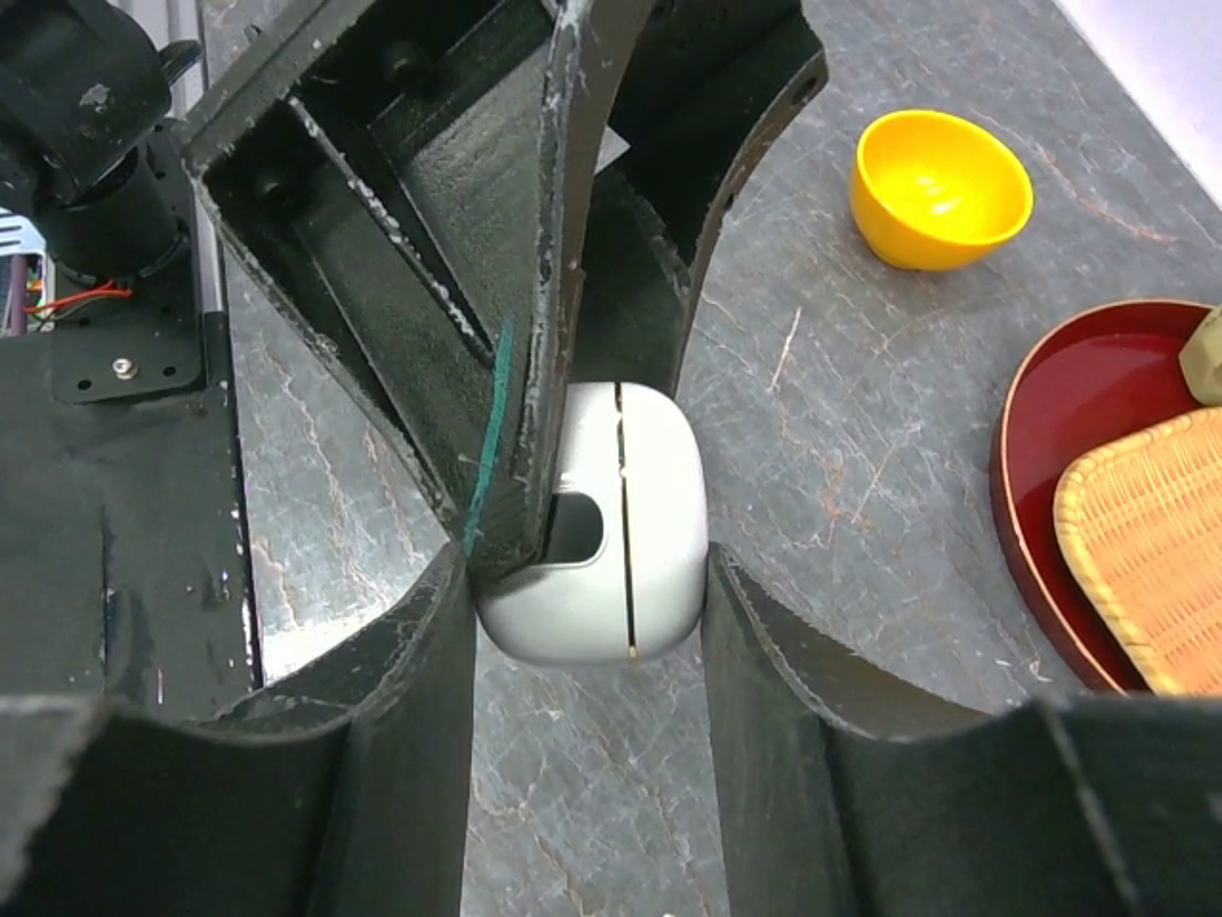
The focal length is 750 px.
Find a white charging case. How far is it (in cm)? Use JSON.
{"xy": [613, 593], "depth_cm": 13.0}
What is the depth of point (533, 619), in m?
0.13
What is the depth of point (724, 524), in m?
0.40
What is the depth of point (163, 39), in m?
0.50
